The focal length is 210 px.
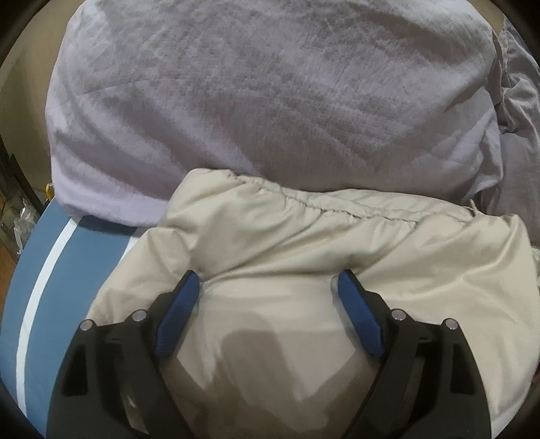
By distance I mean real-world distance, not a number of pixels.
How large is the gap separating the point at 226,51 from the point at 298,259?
133 millimetres

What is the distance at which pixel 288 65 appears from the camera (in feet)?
0.320

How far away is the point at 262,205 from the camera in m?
0.117

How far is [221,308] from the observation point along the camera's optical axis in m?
0.105

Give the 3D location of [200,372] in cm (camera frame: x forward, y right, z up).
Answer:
(7.8, -3.4, -7.4)

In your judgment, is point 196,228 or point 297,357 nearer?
point 297,357

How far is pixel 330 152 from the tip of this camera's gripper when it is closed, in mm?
91

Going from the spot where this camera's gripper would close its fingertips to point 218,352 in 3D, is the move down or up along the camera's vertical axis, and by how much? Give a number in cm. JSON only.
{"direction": "down", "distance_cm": 3.2}

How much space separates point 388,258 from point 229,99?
0.451ft

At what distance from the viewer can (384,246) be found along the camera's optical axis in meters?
0.110

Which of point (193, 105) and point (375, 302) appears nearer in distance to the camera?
point (375, 302)

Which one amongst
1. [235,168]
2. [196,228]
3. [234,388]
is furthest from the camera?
[235,168]

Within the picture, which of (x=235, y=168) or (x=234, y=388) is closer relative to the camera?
(x=234, y=388)

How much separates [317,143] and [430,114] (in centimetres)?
9.3

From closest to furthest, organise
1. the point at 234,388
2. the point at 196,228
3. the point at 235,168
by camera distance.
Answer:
the point at 234,388
the point at 196,228
the point at 235,168

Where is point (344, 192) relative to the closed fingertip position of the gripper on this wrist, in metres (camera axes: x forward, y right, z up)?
(0.019, 0.058, 0.056)

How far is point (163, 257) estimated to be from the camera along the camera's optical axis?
10.6 centimetres

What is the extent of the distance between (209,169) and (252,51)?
0.087 metres

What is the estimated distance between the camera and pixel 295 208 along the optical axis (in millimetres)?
119

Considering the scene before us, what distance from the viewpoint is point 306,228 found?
4.65 inches

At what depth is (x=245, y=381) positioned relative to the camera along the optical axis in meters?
0.078

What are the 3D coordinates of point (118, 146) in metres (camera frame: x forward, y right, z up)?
(0.130, -0.124, 0.061)

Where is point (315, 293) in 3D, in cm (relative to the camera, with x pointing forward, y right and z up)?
(11.0, 2.6, -4.1)

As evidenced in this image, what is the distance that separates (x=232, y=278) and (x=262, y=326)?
33 millimetres

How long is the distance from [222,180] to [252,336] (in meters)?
0.089

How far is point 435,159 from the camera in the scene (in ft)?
0.416

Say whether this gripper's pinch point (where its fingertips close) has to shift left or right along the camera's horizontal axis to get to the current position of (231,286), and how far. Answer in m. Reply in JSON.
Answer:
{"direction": "left", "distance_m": 0.021}
